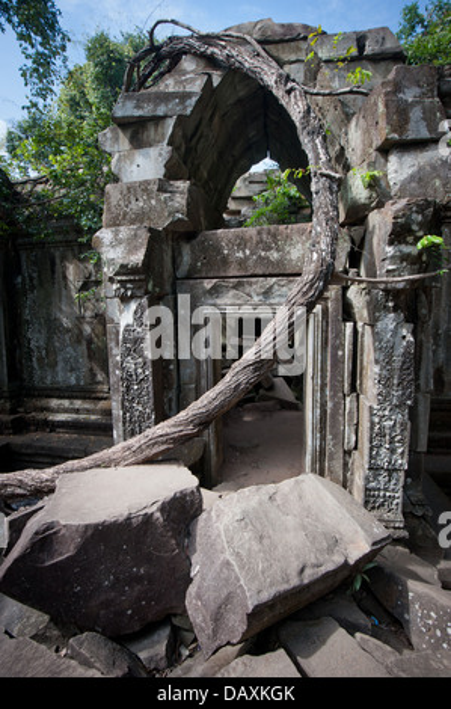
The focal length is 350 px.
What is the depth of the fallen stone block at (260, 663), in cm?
153.3
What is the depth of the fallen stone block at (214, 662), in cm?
172.3
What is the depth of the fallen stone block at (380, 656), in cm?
172.0
